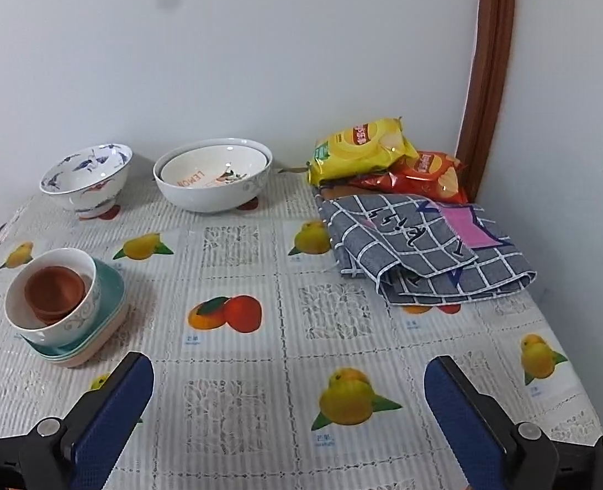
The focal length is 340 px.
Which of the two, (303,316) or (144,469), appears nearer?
(144,469)

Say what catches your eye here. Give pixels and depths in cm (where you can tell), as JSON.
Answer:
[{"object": "folded grey checked cloth", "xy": [421, 245], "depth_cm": 43.6}, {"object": "large white bowl", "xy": [214, 193], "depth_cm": 46.3}, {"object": "blue-patterned bowl", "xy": [87, 182]}]

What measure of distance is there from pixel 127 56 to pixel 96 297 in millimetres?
446

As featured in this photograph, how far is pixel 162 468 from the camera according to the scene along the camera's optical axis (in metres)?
0.228

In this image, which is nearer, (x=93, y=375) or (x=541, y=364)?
(x=93, y=375)

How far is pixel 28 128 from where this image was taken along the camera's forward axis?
1.663ft

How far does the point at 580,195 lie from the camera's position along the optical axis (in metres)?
0.403

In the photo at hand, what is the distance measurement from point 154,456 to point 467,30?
0.830 metres

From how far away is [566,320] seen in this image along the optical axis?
17.17 inches

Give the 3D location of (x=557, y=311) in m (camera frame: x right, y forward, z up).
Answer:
(0.445, 0.459, -0.108)

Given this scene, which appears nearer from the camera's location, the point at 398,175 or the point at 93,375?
the point at 93,375

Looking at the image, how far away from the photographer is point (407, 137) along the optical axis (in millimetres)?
670

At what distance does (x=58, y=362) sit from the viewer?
0.267 meters

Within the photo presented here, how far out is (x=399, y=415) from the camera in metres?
0.280

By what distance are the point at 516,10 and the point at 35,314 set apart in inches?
34.98

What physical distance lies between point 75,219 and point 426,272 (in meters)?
0.570

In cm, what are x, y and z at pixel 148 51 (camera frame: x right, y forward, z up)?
(-26.6, 49.1, 34.9)

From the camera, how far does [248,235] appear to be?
1.550ft
